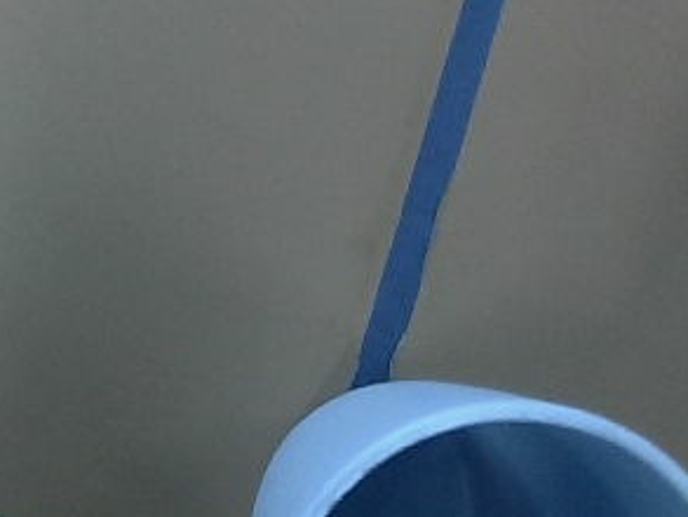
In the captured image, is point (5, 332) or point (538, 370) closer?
point (5, 332)

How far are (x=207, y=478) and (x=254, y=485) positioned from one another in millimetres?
12

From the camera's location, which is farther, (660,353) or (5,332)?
(660,353)

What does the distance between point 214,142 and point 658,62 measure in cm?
11.3

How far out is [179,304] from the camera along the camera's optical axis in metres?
0.265

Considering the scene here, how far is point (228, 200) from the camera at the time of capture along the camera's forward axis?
266mm

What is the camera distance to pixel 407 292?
27.3 cm

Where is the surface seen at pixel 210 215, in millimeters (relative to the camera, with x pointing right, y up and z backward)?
(-33, 11, -265)

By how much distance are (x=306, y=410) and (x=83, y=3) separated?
114 mm

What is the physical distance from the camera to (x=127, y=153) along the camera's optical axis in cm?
26.2

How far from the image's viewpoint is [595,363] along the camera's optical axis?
0.922 ft

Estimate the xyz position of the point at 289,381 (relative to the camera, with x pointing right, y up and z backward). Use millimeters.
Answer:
(-13, -30, -269)

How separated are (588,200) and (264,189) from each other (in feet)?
0.267

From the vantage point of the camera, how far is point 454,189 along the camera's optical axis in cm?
27.5

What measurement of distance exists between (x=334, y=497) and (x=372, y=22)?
14.2 centimetres

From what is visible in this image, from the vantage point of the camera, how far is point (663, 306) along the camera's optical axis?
0.929ft

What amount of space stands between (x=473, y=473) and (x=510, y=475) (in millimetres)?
13

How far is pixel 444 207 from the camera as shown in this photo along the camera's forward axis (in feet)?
0.900

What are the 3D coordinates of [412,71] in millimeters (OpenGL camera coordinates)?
(17, 46, -272)

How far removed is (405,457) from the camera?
272mm
